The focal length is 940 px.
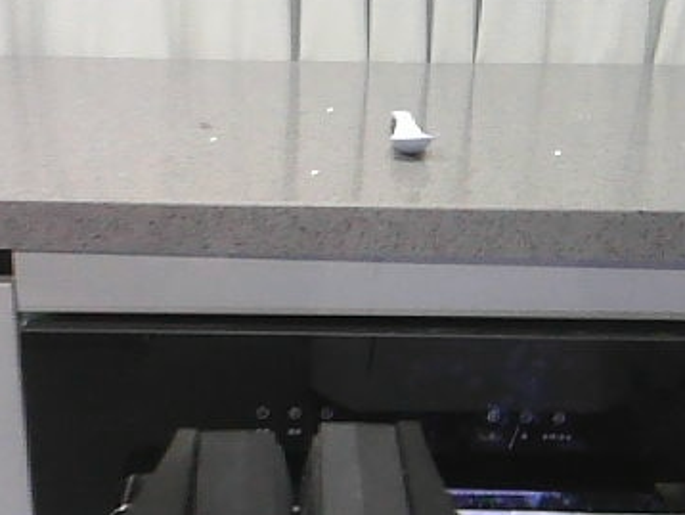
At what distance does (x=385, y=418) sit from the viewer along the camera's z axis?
2.419 feet

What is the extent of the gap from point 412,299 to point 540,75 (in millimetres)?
580

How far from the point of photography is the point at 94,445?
28.98 inches

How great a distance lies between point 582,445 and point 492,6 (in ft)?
2.298

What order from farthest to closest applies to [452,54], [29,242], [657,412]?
1. [452,54]
2. [657,412]
3. [29,242]

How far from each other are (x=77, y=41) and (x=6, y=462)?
727 millimetres

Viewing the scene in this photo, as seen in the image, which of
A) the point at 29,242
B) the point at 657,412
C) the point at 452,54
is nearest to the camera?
the point at 29,242

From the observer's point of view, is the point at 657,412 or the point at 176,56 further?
the point at 176,56

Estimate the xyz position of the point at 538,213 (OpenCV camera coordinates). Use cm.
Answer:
(14.0, -3.1, 68.6)

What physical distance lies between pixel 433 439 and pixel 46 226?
33.6cm

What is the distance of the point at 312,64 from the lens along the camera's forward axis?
4.111 feet

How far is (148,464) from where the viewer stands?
736 mm

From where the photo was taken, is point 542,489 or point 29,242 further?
point 542,489

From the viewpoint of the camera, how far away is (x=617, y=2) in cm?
126.8

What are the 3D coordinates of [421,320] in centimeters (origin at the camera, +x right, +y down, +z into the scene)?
(6.0, 4.9, 72.2)

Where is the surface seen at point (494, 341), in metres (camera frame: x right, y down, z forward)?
(0.113, 0.064, 0.717)

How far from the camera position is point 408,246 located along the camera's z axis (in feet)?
2.277

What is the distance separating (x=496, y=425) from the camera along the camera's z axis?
0.743 meters

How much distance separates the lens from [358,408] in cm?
73.5

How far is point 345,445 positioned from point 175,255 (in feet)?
1.965

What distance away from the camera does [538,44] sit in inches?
50.71

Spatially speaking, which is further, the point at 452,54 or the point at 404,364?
the point at 452,54

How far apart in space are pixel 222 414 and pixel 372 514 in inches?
25.49
